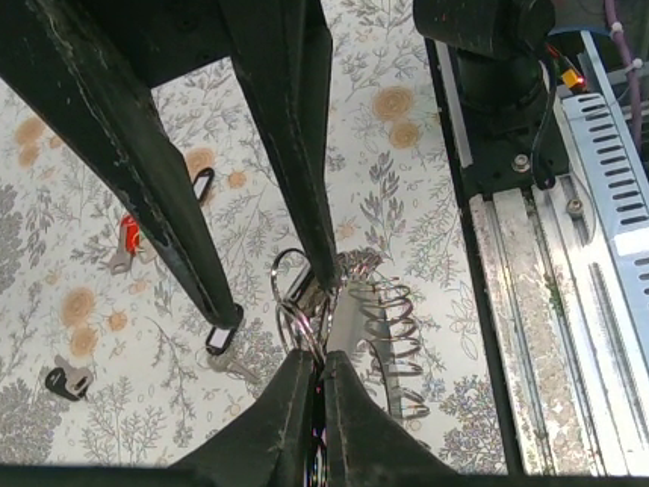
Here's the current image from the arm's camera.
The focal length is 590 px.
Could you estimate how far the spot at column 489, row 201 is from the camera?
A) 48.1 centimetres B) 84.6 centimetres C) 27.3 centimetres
A
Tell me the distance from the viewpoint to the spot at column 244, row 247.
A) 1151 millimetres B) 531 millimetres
B
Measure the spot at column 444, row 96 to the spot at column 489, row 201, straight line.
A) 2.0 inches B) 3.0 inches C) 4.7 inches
C
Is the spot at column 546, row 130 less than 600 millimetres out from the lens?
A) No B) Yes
B
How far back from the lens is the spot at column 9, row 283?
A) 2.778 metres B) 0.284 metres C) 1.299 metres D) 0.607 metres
D
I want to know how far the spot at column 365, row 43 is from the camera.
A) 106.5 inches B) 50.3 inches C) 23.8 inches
C
